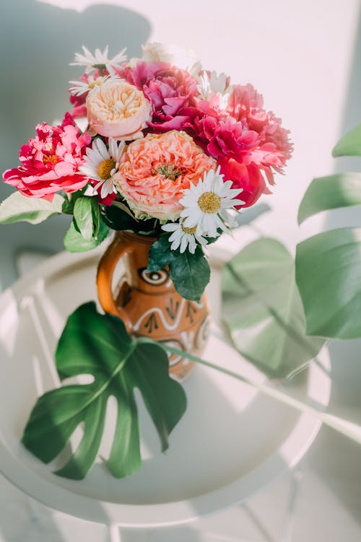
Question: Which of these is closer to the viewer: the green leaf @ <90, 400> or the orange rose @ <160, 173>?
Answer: the orange rose

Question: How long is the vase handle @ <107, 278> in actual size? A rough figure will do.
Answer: about 12 centimetres

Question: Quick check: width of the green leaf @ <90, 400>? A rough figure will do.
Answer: about 20 centimetres

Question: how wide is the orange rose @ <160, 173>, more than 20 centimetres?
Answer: nope

